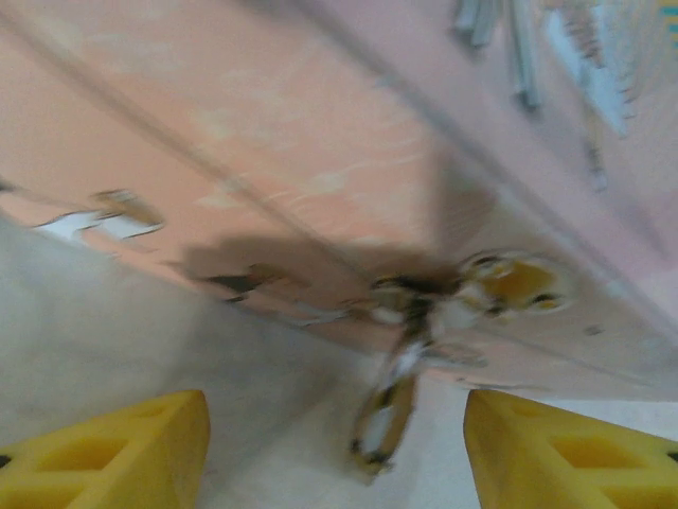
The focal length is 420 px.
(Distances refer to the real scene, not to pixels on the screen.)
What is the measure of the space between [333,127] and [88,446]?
6.7 cm

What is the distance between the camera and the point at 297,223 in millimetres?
63

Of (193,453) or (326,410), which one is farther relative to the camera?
(326,410)

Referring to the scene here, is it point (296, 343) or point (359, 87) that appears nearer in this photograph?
point (359, 87)

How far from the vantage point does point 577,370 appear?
0.110 metres

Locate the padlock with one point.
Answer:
(397, 390)

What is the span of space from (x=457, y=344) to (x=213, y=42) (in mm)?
89

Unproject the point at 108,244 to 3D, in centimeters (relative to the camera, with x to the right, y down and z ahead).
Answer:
(-4.9, -0.3, 9.0)

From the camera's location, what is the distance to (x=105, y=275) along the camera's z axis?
0.097 metres

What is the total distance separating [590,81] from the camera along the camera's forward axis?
0.273 feet

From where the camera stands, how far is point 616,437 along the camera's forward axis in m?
0.068

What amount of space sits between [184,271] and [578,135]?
0.278 feet

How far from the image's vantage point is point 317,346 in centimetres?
12.9

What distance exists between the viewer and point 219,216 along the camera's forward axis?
0.217 ft

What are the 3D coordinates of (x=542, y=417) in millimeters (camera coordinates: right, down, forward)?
(38, 29, 75)

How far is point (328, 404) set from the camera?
0.126 m

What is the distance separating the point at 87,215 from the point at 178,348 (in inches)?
1.60

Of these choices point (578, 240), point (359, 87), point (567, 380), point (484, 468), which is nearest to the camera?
point (359, 87)
